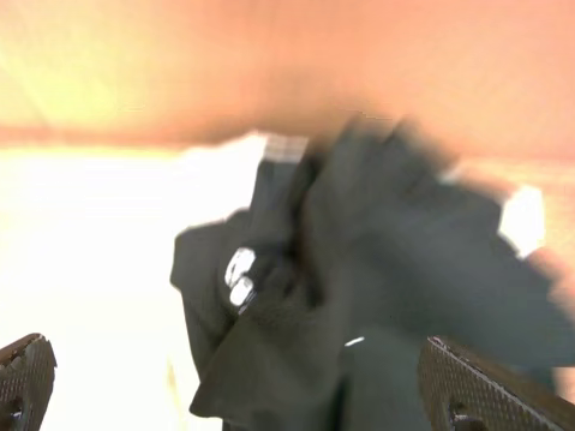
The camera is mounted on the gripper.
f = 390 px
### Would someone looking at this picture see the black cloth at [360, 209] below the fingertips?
no

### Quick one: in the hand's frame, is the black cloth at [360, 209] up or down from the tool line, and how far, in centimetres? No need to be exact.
down: 3 centimetres

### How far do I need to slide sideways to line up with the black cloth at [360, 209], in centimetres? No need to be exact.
right: 8 centimetres

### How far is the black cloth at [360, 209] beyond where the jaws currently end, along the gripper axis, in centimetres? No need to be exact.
about 17 centimetres

